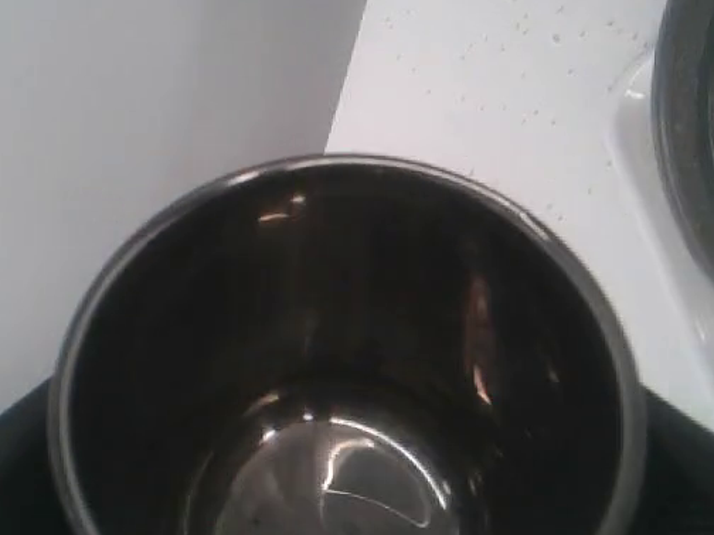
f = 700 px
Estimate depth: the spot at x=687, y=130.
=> About 249 millimeters.
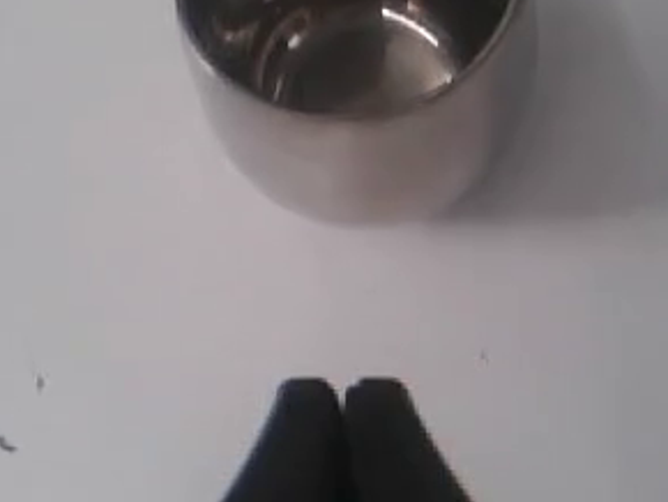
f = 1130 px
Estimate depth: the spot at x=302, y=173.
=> About 218 millimeters.
